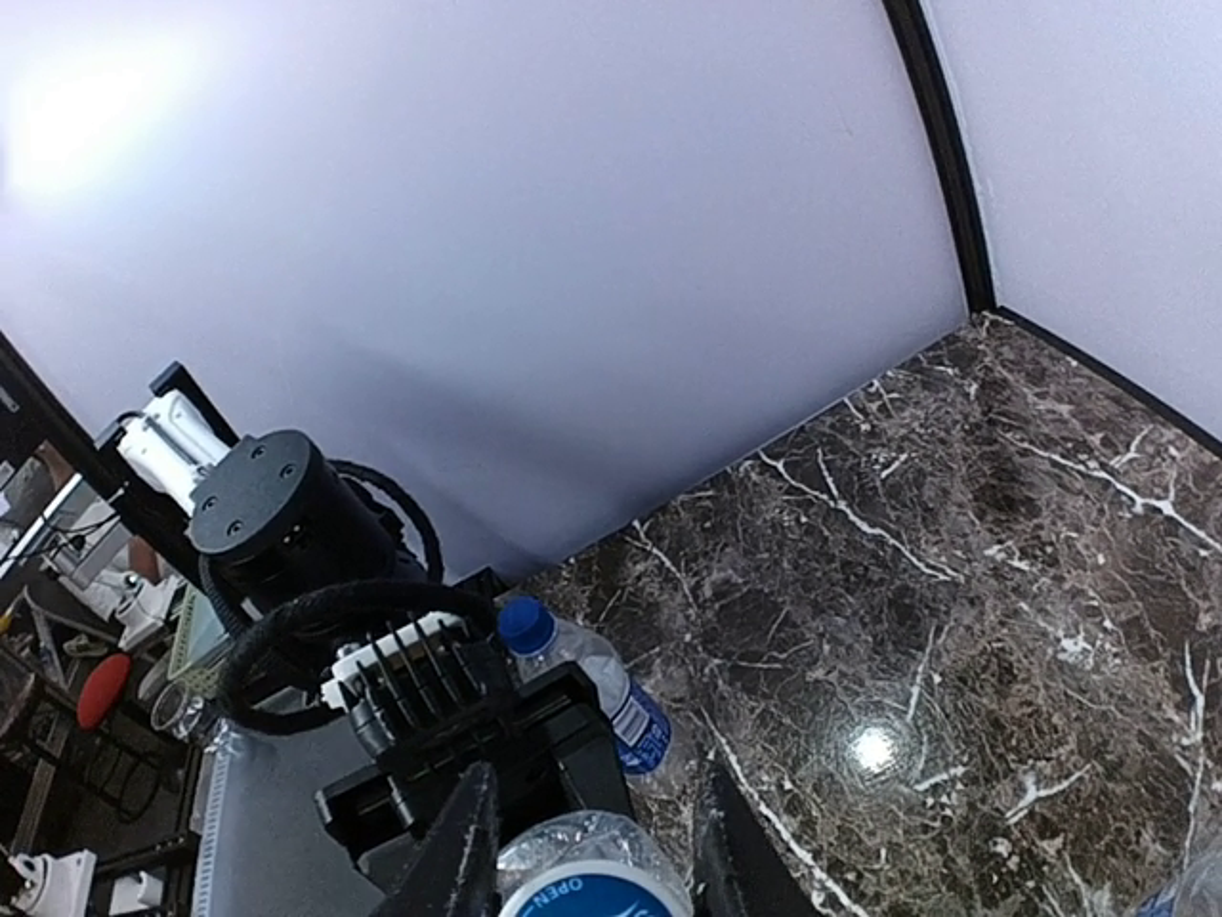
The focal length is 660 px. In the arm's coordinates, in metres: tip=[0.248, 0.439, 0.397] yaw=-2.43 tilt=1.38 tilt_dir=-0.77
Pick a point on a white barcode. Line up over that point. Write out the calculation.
White barcode: at (634, 715)
Where the gripper would land: below the picture
Gap right in the picture ≈ -0.098 m
Gap up in the picture ≈ 0.177 m
Picture right, in the arm's axes = (cos(yaw), sin(yaw)) = (cos(-2.43), sin(-2.43)) = (-0.757, -0.653)
Picture up, in the arm's axes = (-sin(yaw), cos(yaw)) = (0.653, -0.757)
Move = gap right × picture right + gap up × picture up = -0.098 × (-0.757, -0.653) + 0.177 × (0.653, -0.757) = (0.190, -0.070) m
Target = tip + move = (0.248, 0.439) + (0.190, -0.070) = (0.438, 0.369) m
Distance to move = √(0.190² + (-0.070)²) = 0.202 m
Lined up already (within 0.02 m)? 0.202 ≥ 0.02, so no
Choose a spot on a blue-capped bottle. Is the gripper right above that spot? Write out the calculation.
Blue-capped bottle: at (545, 640)
Where the gripper would land: below the picture
Gap right in the picture ≈ -0.113 m
Gap up in the picture ≈ 0.180 m
Picture right, in the arm's axes = (cos(yaw), sin(yaw)) = (cos(-2.43), sin(-2.43)) = (-0.757, -0.653)
Picture up, in the arm's axes = (-sin(yaw), cos(yaw)) = (0.653, -0.757)
Move = gap right × picture right + gap up × picture up = -0.113 × (-0.757, -0.653) + 0.180 × (0.653, -0.757) = (0.203, -0.062) m
Target = tip + move = (0.248, 0.439) + (0.203, -0.062) = (0.451, 0.377) m
Distance to move = √(0.203² + (-0.062)²) = 0.212 m
Lined up (within 0.02 m)? 0.212 ≥ 0.02, so no
